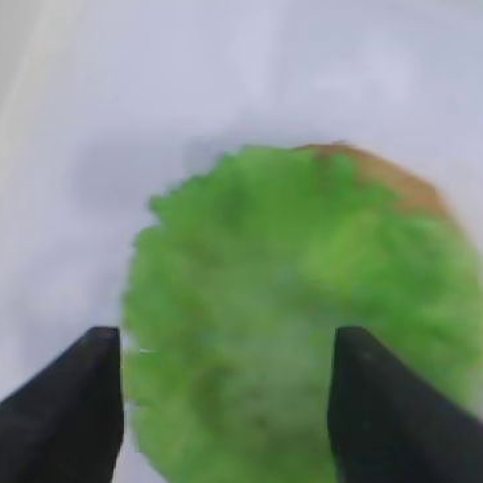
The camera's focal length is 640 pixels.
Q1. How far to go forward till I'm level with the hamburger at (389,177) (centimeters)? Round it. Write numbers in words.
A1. Six centimetres.

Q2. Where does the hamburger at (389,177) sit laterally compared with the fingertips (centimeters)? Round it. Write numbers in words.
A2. Right by four centimetres.

